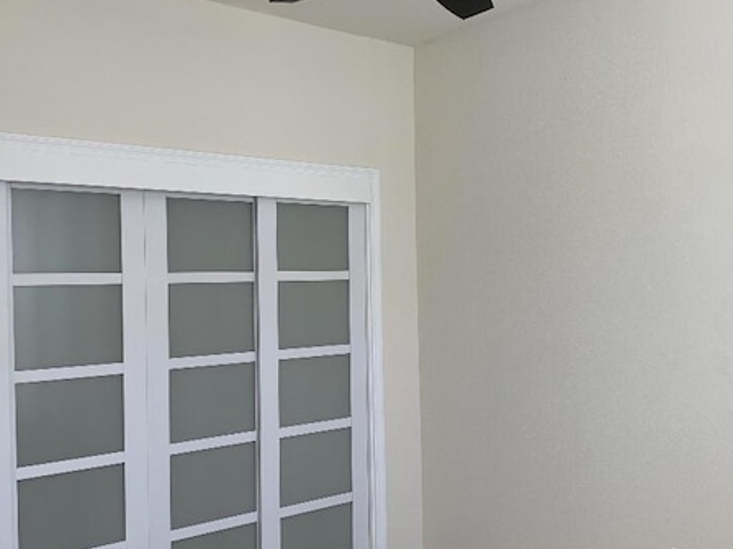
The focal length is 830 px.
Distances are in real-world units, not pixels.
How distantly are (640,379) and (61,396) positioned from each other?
7.75 ft

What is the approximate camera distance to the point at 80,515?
3.35 metres

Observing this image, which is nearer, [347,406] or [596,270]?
[596,270]

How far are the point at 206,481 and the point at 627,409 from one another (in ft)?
6.10

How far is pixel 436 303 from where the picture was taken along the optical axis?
14.3 feet

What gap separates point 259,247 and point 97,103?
100 centimetres

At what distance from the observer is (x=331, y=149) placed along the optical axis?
4145 mm

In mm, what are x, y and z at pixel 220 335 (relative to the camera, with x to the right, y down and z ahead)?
(-675, 283, 3801)

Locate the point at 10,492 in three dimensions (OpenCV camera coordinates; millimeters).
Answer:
(-1373, 844, 3133)

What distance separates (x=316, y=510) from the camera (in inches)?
163

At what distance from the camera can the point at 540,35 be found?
3829 mm

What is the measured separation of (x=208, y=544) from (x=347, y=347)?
1.19 meters

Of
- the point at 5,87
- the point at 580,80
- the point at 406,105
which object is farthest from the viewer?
the point at 406,105

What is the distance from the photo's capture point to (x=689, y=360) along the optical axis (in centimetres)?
333

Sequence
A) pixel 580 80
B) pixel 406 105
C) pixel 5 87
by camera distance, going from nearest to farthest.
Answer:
1. pixel 5 87
2. pixel 580 80
3. pixel 406 105

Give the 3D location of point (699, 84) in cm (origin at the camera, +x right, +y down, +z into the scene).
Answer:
(127, -73, 329)

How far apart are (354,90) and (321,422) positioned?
169 centimetres

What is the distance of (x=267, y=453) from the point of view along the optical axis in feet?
12.9

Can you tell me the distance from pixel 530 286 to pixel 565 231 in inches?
12.2

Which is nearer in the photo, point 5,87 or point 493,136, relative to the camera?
point 5,87

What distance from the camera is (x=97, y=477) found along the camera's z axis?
11.1 ft

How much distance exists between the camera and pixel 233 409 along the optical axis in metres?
3.85
